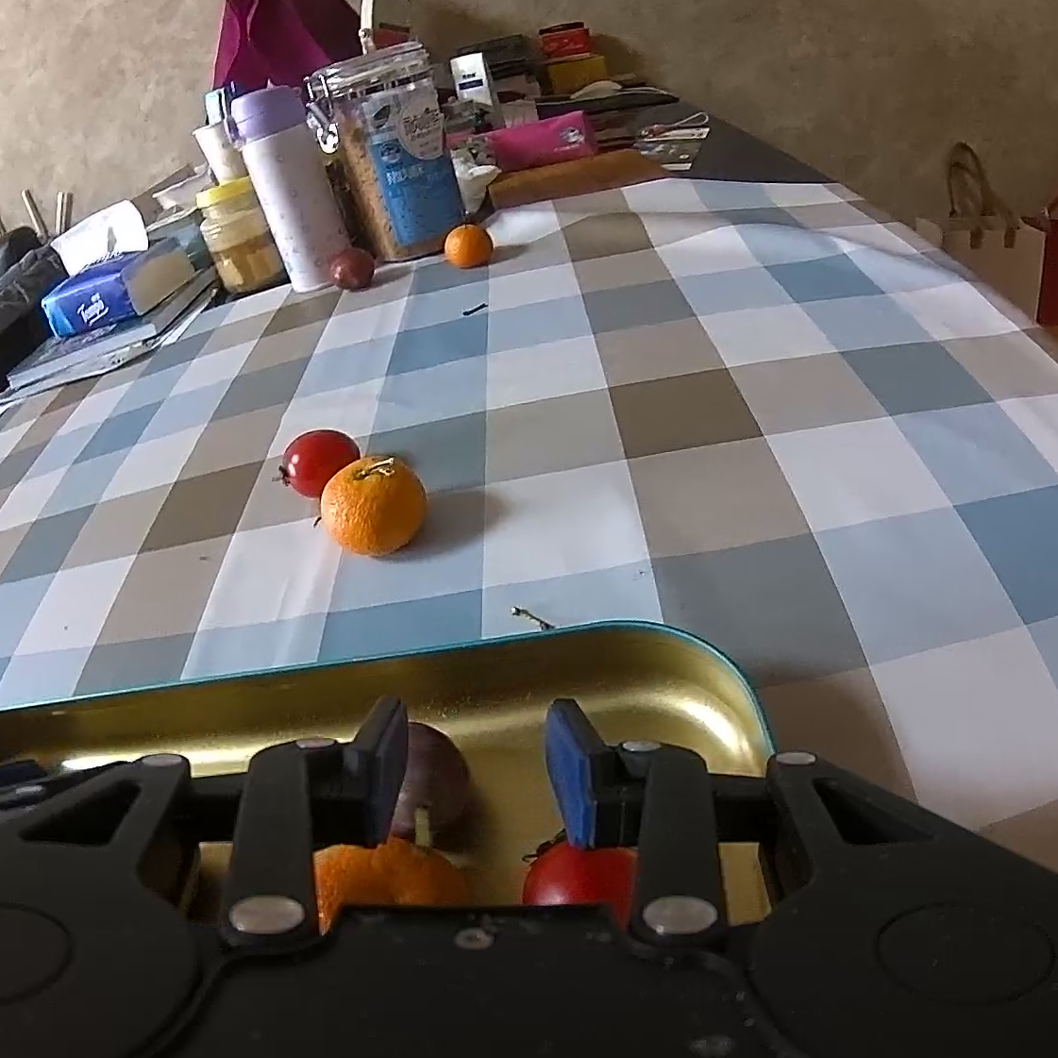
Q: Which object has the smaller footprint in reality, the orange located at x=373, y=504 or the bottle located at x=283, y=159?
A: orange
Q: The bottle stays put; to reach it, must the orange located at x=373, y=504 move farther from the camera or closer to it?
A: farther
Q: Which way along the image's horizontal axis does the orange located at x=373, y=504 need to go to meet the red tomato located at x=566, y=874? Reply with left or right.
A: right
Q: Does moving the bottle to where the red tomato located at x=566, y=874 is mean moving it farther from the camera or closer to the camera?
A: closer
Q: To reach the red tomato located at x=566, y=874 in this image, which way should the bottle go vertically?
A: down
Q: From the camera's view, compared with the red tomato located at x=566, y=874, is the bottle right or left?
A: left
